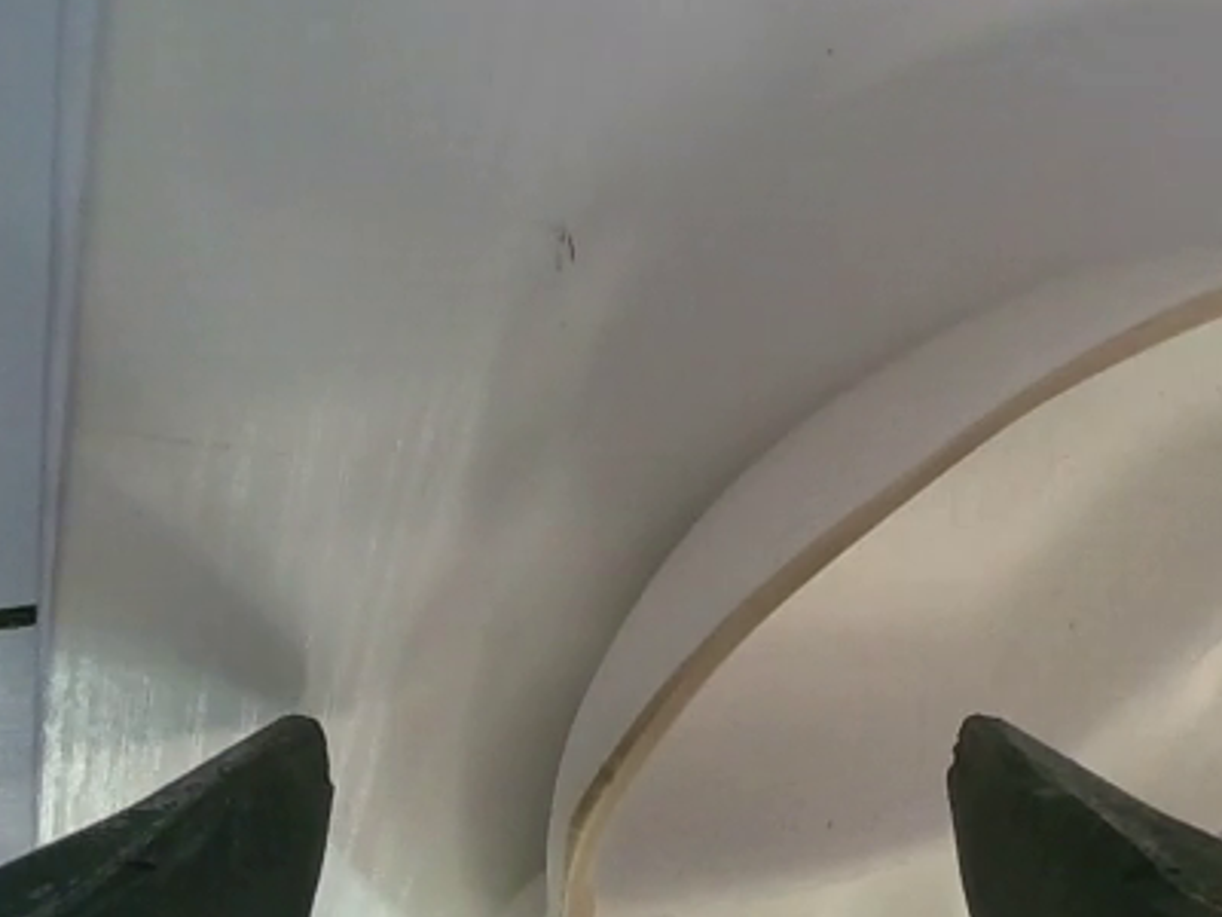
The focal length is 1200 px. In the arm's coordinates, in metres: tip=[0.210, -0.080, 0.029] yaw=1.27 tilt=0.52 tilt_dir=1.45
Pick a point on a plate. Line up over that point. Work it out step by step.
Plate: pixel (1040, 692)
Going straight down, the gripper lands at: (548, 608)
Gap right in the picture ≈ 0.082 m
Gap up in the picture ≈ -0.042 m
Picture right, in the arm's axes = (cos(yaw), sin(yaw)) = (cos(1.27), sin(1.27)) = (0.296, 0.955)
Picture up, in the arm's axes = (-sin(yaw), cos(yaw)) = (-0.955, 0.296)
Move = gap right × picture right + gap up × picture up = 0.082 × (0.296, 0.955) + (-0.042) × (-0.955, 0.296) = (0.064, 0.066) m
New position = tip + move = (0.210, -0.080) + (0.064, 0.066) = (0.274, -0.014) m
Length of the move = √(0.064² + 0.066²) = 0.092 m
Already lined up (within 0.02 m)? 0.092 ≥ 0.02, so no
